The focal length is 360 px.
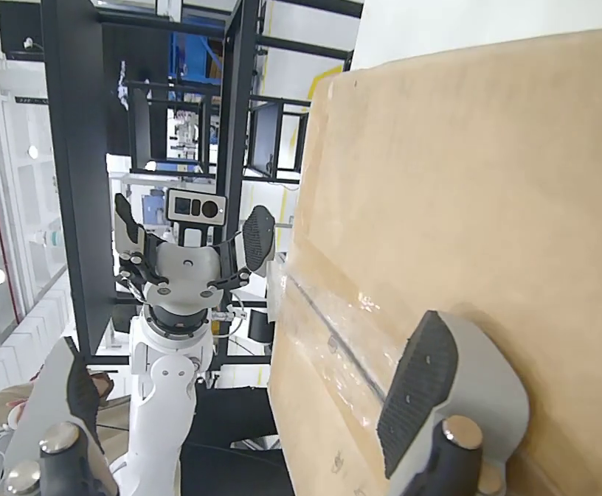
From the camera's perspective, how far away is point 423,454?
0.068 metres

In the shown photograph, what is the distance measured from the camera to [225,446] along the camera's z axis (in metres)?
0.862

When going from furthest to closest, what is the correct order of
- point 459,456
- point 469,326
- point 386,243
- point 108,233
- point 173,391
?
point 108,233 → point 173,391 → point 386,243 → point 469,326 → point 459,456

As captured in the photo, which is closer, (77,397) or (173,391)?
(77,397)

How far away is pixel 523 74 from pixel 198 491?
3.263 ft

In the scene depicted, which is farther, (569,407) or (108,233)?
(108,233)

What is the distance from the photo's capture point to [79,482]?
0.057 metres

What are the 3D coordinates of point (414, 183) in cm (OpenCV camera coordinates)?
(3.6, -1.9, 12.0)

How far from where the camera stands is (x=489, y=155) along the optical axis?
9.2 cm

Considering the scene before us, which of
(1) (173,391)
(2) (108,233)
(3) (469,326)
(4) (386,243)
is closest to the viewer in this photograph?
(3) (469,326)

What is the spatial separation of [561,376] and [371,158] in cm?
9.9

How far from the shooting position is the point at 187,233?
40.0 cm

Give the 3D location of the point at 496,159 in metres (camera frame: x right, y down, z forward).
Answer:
(0.046, -0.020, 0.090)

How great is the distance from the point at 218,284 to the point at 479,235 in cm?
25.7

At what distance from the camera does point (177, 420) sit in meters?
0.408

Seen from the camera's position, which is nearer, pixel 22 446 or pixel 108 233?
pixel 22 446

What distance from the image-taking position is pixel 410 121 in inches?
4.86

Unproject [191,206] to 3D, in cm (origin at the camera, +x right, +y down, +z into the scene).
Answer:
(-11.9, -4.2, 38.6)

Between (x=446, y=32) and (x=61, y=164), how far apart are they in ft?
2.089

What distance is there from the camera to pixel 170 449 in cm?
41.2

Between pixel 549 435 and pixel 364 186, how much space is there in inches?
4.06

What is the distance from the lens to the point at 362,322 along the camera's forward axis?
148 mm
